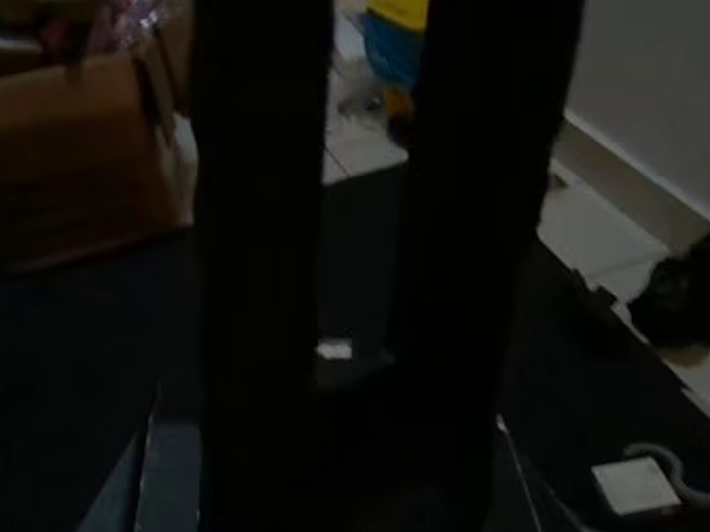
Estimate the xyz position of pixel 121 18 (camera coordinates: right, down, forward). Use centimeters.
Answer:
(-42.3, -44.7, 150.1)

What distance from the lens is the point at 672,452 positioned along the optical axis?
1.083m

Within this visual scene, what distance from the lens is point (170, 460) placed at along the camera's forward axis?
80 millimetres

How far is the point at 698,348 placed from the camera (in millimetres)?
1226

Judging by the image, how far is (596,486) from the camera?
104.7cm

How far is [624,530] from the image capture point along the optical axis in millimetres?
1000

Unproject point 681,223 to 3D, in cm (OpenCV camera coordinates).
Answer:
(48.7, -6.4, 135.8)

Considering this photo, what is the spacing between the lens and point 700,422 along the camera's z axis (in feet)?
3.677

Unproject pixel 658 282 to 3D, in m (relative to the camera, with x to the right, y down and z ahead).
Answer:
(0.412, 0.024, 1.233)

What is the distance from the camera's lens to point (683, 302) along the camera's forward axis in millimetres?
1195

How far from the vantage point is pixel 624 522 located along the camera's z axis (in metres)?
1.005

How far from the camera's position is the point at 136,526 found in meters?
0.073
